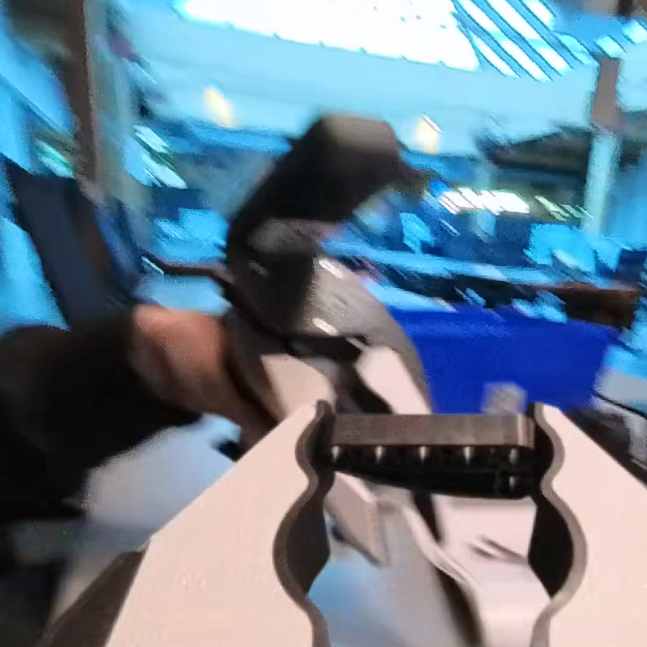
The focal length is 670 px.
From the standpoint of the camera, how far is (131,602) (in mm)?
83

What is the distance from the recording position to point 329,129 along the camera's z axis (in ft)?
0.929

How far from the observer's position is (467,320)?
0.879m

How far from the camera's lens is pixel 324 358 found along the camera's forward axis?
1.118 feet

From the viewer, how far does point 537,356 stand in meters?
0.665

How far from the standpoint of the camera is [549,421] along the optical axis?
11.8 centimetres
